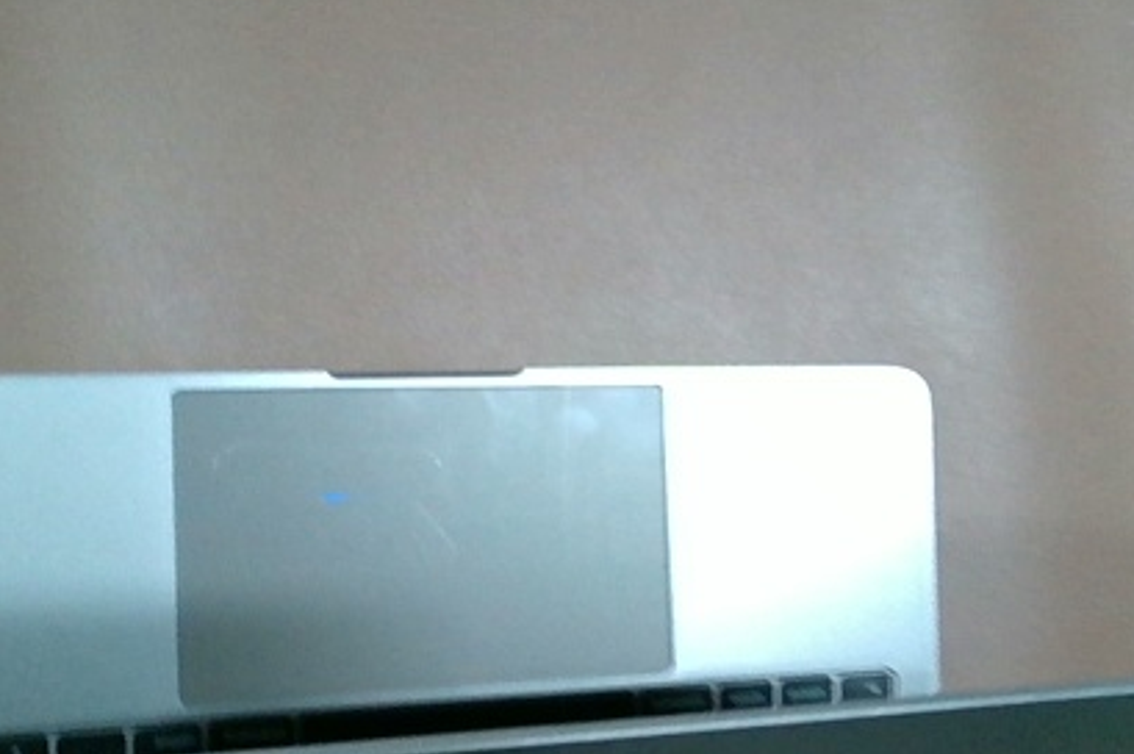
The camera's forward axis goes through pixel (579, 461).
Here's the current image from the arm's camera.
Operator: Hey, could you tell me where the trackpad sits relative to the gripper camera? Give me x, y, z in millimetres, with the axes defined as x right, y down, z forward.
Robot: (-44, 22, 298)
